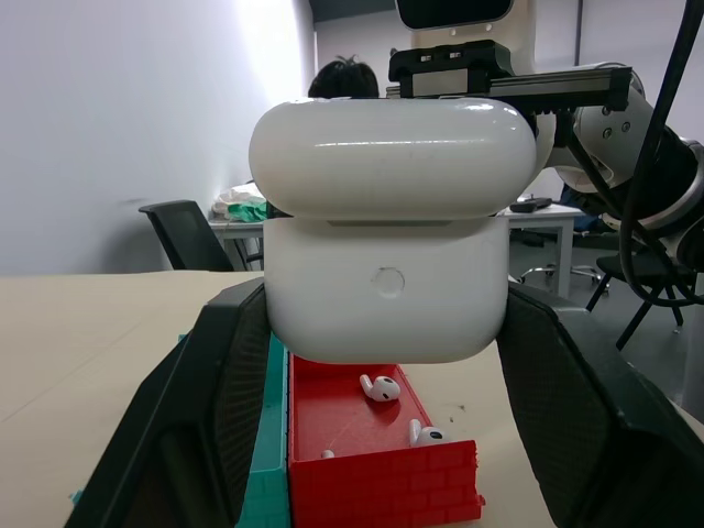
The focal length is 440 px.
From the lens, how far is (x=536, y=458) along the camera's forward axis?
75mm

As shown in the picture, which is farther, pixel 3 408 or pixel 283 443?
pixel 3 408

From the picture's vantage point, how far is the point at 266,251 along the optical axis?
0.090 m

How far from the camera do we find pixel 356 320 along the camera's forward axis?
0.283 feet

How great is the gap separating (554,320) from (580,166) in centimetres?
20.5

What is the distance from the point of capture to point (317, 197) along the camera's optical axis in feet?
0.251

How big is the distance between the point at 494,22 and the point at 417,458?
17.0 cm

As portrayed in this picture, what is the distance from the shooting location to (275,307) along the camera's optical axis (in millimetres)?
89

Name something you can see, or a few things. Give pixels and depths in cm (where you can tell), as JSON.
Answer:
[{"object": "teal tray", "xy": [270, 441]}, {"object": "white case", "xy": [385, 274], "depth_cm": 8.5}]

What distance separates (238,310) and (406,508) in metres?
0.146

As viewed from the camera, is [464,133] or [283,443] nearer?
[464,133]

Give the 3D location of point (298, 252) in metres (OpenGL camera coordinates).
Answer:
(-0.010, 0.002, -0.086)

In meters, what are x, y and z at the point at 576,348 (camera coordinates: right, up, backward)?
(0.035, -0.013, -0.065)

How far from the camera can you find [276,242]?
0.087 meters

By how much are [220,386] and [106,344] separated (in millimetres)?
441

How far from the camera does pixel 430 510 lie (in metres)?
0.182

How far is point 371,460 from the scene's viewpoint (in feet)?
0.563

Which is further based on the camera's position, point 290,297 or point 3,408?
point 3,408
